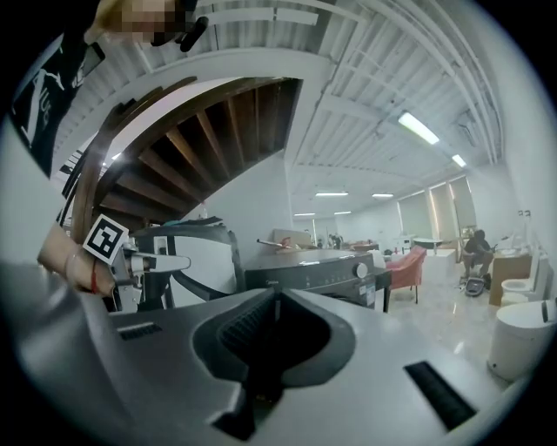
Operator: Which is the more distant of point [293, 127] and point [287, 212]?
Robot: point [287, 212]
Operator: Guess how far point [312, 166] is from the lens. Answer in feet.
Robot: roughly 9.6 feet
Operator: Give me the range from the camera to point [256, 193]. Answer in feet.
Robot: roughly 6.5 feet
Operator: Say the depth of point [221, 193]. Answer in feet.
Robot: roughly 6.1 feet
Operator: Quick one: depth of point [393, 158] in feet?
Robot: roughly 7.9 feet
